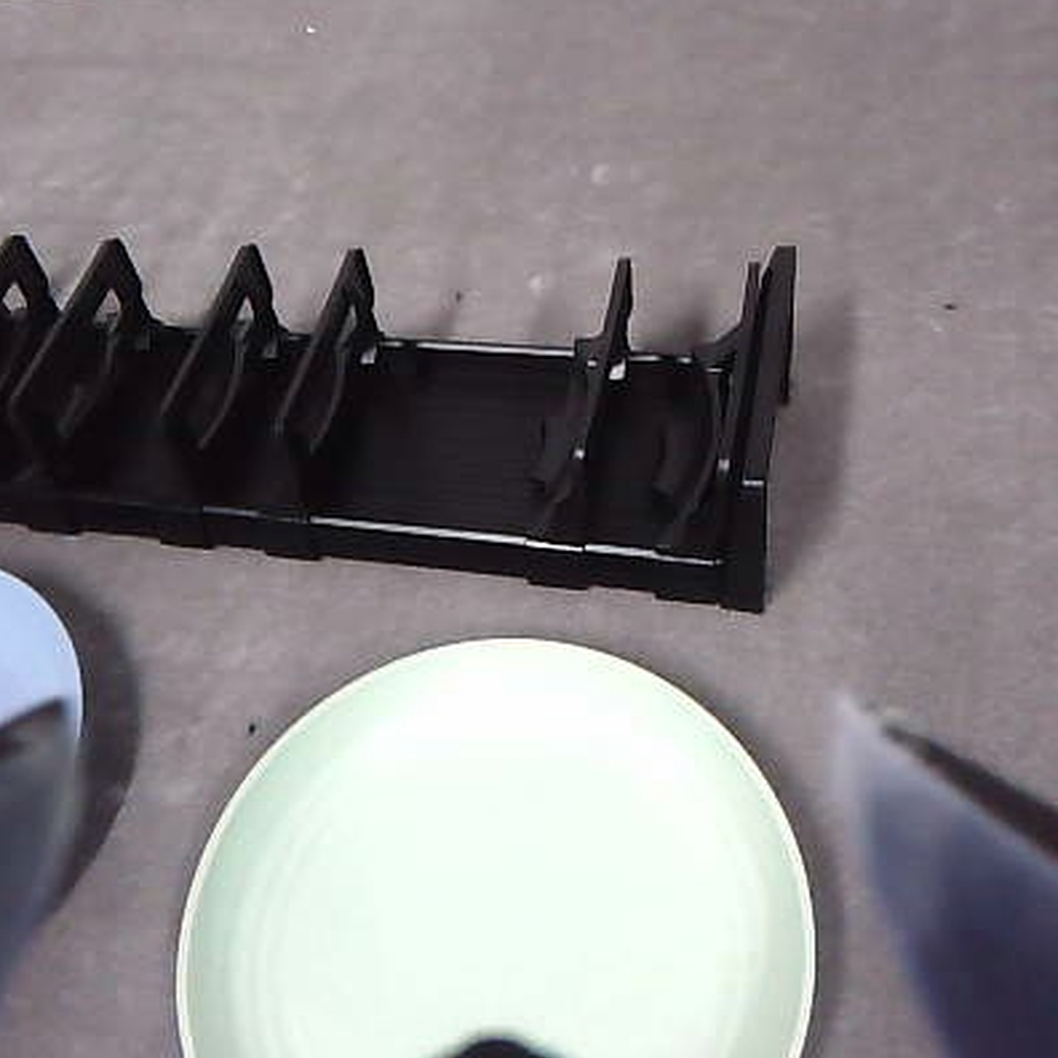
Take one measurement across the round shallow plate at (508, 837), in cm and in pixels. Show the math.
Real span: about 20.3 cm
Opposite edges: (191, 892), (808, 892)
Span in pixels = 808 - 191 = 617 px
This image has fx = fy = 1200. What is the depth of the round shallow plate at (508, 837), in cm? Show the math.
Depth = focal length * real span / span in pixels = 1200 * 20.3 / 617 = 39.5 cm
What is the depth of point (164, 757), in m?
0.461
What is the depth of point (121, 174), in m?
0.692
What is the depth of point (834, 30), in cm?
66.2
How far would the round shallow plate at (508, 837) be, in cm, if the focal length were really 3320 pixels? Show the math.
Depth = focal length * real span / span in pixels = 3320 * 20.3 / 617 = 109.2 cm
